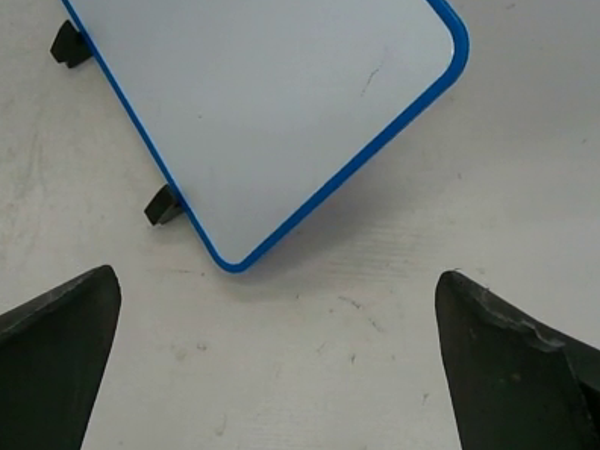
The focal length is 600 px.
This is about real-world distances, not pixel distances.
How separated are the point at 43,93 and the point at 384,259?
0.285 metres

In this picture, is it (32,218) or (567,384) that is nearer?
(567,384)

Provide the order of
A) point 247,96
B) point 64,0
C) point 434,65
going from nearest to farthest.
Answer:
point 434,65 → point 247,96 → point 64,0

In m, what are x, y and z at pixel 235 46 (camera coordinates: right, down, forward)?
(-0.037, -0.104, 0.344)

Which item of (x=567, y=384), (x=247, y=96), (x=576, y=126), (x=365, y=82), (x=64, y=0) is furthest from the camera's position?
(x=64, y=0)

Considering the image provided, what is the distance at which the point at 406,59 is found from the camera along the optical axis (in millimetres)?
282

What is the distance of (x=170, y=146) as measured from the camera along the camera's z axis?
1.294 ft

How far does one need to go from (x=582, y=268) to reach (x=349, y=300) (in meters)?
0.153

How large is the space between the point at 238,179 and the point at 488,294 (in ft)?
0.827

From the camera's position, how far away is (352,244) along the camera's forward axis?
0.403 m

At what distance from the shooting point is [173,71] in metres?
0.379

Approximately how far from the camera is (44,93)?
44.9cm

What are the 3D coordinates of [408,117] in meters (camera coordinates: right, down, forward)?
(0.052, -0.052, 0.286)

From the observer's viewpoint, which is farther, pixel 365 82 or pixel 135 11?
pixel 135 11

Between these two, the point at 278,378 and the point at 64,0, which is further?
the point at 64,0

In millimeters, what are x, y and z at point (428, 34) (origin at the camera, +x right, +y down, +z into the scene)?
(59, -89, 273)

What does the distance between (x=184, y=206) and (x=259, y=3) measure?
142mm

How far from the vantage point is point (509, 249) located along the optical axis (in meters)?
0.392

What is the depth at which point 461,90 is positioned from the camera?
418 mm

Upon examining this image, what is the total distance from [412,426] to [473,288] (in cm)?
27.7

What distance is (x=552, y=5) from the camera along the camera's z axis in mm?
424

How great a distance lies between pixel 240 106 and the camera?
13.77 inches

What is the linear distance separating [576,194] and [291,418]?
0.787 ft
